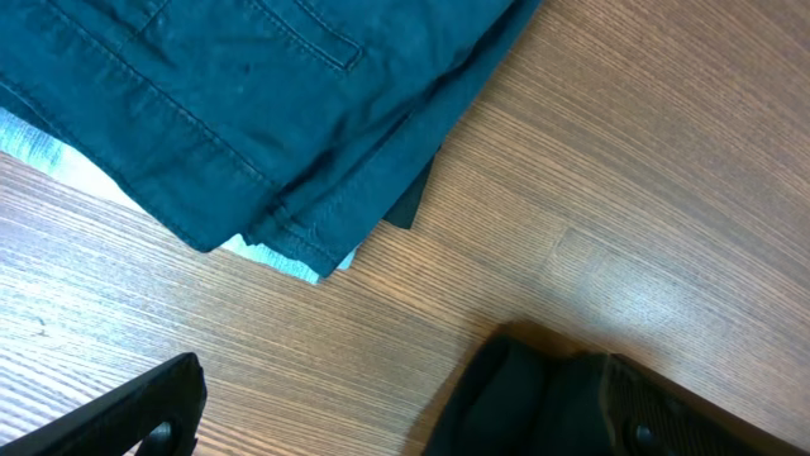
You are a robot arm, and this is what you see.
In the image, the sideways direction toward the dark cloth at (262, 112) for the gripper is left.
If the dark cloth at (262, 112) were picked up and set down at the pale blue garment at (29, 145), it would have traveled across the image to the left.
